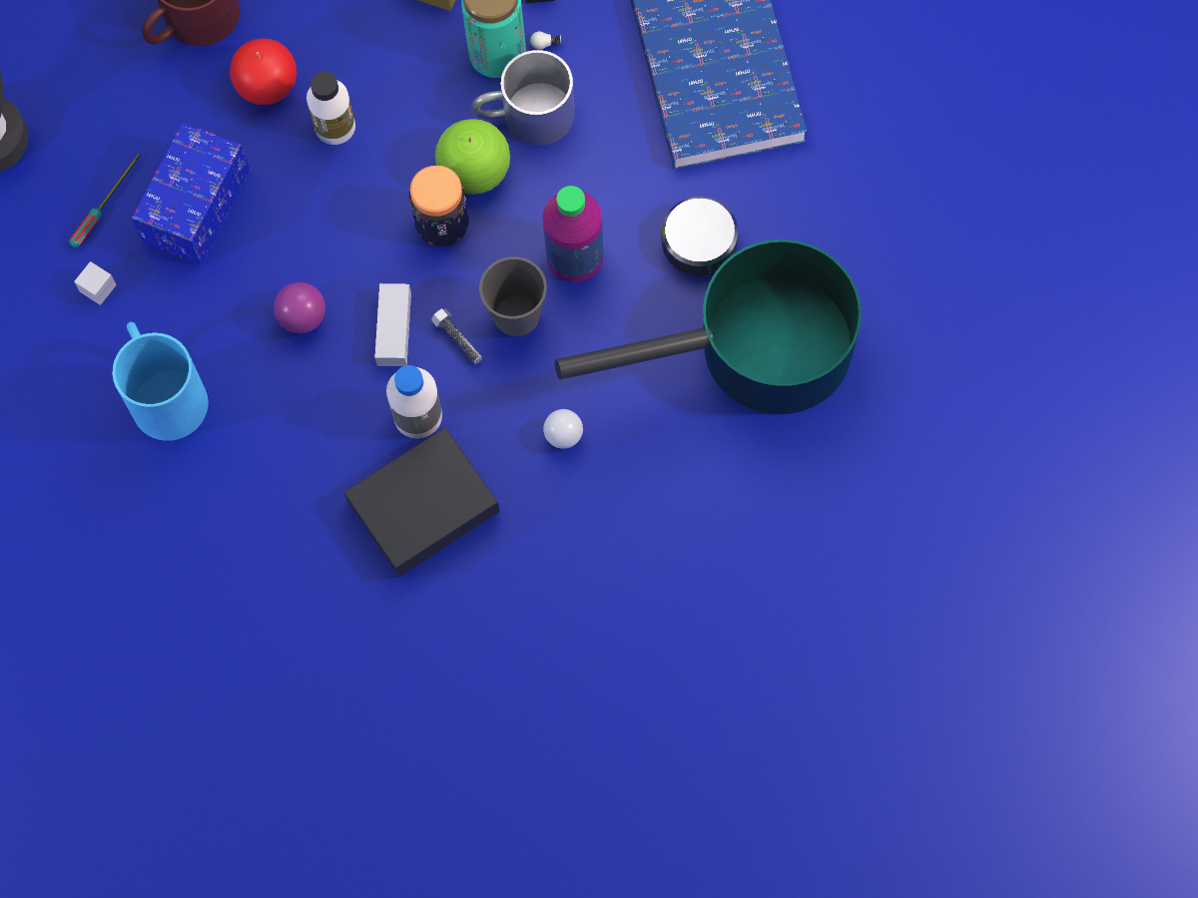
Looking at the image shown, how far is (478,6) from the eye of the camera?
285.1 cm

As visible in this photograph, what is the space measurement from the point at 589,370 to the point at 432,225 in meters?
0.266

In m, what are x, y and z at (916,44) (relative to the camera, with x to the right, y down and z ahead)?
(0.367, -0.467, 2.983)

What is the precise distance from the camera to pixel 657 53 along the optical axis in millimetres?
2956

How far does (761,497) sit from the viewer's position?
110.40 inches

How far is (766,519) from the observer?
279.6cm

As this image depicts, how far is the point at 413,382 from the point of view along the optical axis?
2736 millimetres

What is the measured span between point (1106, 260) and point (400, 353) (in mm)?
793

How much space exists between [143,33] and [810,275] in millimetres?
809

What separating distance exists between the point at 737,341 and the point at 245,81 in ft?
2.069

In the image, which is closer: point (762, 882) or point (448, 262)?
point (762, 882)

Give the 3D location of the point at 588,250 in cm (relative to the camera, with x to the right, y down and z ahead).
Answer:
(-1.1, -21.6, 282.4)

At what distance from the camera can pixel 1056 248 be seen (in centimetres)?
289.4

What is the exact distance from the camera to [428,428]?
281.7cm

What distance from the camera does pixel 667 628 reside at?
2.758 m

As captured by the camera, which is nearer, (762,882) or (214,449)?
(762,882)

